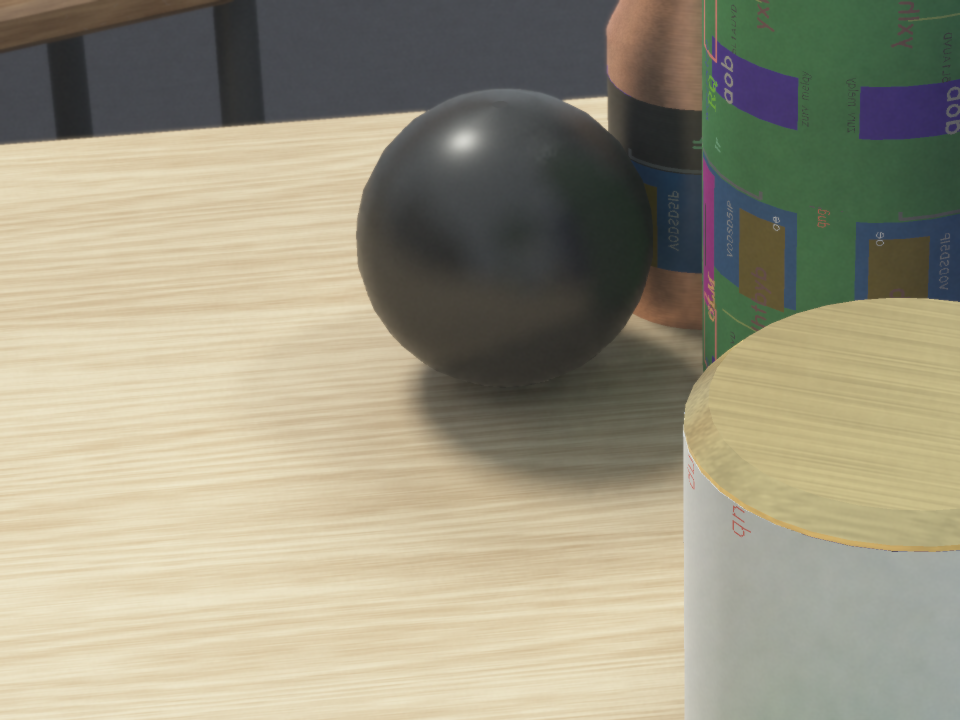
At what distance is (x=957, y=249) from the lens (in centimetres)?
72.7

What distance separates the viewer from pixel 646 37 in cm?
77.8

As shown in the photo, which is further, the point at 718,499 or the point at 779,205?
the point at 779,205

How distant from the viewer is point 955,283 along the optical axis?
28.79 inches

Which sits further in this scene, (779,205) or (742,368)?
(779,205)

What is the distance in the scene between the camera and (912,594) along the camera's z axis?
1.789 feet

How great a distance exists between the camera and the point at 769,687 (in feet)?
1.856

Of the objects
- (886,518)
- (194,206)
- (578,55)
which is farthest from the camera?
(578,55)

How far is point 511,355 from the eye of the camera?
0.760m

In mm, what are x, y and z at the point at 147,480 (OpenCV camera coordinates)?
(-72, 26, 761)

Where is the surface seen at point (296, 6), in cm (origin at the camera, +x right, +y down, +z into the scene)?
(-16.8, -32.3, 319.7)

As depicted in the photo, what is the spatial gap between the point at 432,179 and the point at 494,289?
0.090 ft

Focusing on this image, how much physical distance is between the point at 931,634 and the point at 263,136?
1.265ft

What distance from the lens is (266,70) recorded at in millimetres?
3086

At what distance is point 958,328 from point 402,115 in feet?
1.109

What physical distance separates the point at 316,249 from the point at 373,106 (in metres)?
2.181

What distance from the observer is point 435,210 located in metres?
0.751
